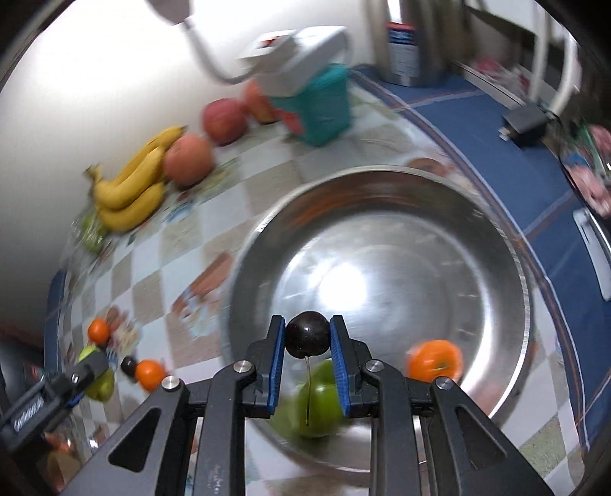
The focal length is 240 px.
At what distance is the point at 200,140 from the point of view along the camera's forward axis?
26.4 cm

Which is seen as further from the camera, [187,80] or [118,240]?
[118,240]

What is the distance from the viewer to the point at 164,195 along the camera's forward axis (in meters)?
0.32

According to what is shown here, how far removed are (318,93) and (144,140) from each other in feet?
1.09

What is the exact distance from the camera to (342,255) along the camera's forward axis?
195 mm

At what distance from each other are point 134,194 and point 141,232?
6.0 cm

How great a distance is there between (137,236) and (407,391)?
0.38 metres

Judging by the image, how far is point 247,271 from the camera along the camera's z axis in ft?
0.61

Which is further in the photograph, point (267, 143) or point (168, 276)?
point (267, 143)

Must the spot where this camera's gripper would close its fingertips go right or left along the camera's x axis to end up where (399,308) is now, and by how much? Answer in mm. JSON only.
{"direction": "right", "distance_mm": 71}

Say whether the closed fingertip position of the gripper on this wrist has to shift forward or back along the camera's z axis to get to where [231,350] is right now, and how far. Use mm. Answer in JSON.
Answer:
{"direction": "forward", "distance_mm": 29}

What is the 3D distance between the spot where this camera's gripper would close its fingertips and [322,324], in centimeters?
1.5

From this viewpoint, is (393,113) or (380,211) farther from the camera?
(393,113)

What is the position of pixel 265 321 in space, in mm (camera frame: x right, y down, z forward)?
(-32, 48, 185)

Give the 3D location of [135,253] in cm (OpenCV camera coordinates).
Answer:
(-24.7, -1.3, 28.0)

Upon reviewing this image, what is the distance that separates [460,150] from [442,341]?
211mm

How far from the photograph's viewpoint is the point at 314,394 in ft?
0.42

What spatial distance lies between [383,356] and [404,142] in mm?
224

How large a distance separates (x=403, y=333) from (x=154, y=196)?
0.36 meters

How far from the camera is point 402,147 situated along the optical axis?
0.727 ft

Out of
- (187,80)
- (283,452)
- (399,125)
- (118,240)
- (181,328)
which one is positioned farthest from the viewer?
(118,240)

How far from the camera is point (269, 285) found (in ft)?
0.64

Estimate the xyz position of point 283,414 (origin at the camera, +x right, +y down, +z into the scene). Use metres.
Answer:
(-0.014, 0.108, 0.140)

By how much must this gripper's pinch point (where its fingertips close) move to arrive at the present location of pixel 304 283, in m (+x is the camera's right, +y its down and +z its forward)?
(-0.001, -0.019, 0.066)

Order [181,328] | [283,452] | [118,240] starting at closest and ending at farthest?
[283,452], [181,328], [118,240]

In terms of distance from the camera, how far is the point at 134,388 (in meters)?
0.20

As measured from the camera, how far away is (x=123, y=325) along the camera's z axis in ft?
0.80
